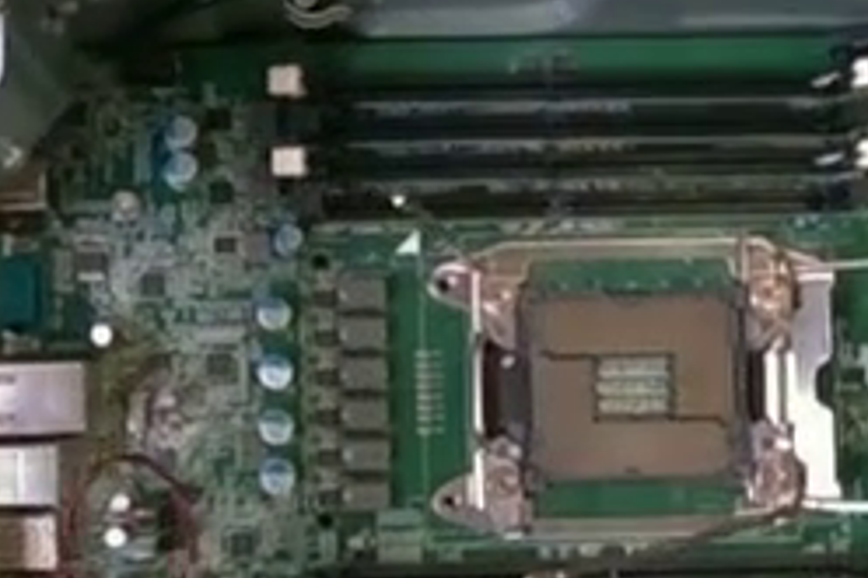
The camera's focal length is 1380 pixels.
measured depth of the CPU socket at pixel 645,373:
35.4 centimeters
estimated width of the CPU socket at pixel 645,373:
8.7 centimeters
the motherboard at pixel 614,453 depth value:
35.2 centimeters
